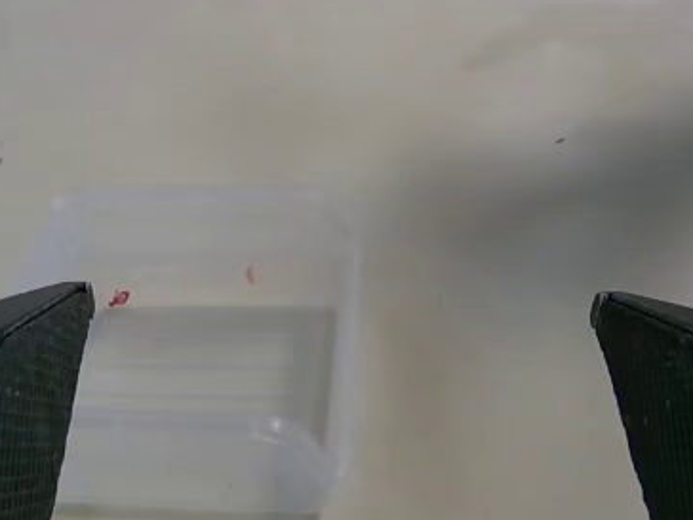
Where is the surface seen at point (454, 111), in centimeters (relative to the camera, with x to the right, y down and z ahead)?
(5.1, -7.2, 36.6)

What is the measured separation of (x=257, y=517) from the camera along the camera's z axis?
0.633 feet

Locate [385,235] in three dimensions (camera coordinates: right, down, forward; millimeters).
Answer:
(14, -9, 287)

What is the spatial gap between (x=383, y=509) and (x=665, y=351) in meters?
0.121

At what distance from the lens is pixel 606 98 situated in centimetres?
36.3

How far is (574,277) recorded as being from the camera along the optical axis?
0.259 m

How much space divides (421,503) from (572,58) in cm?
28.5

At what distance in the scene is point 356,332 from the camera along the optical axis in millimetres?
247

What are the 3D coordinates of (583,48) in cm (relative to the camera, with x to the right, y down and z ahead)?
(12.6, -11.4, 41.1)

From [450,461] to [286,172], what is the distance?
16.7cm

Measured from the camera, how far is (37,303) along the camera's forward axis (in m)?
0.086

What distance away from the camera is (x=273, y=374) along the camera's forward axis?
235 millimetres

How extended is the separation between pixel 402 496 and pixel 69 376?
12.4cm

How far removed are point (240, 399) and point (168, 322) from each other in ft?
0.157

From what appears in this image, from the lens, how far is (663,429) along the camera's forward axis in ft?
0.285

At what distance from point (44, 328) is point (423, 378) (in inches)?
6.25

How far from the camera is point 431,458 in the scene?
20.5 cm

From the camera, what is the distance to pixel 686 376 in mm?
83
